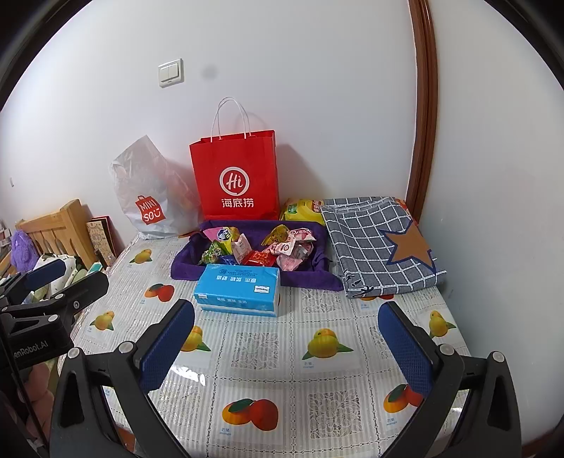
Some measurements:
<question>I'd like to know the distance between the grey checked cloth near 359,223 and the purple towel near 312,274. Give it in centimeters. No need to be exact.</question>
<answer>About 24 cm.</answer>
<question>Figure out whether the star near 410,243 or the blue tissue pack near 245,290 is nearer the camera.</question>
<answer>The blue tissue pack.</answer>
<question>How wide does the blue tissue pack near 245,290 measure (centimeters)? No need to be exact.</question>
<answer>About 9 cm.</answer>
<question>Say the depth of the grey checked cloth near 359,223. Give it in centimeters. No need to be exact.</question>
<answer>About 59 cm.</answer>
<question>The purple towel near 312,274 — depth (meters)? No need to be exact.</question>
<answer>About 0.43 m.</answer>
